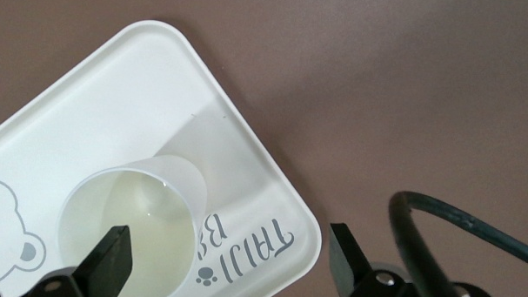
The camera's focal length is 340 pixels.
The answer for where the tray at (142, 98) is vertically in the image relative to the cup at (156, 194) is up.
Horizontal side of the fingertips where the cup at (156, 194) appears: left
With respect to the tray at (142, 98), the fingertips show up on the right side of the frame.
